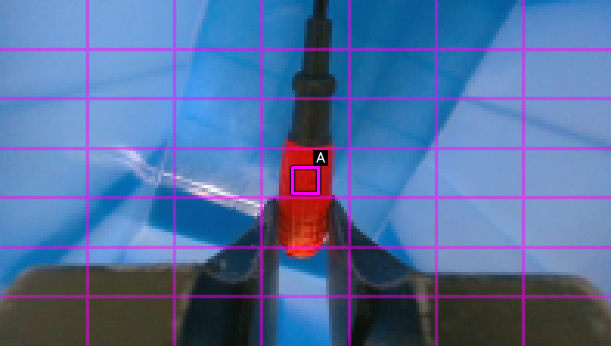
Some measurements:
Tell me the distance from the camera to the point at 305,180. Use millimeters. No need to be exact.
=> 121
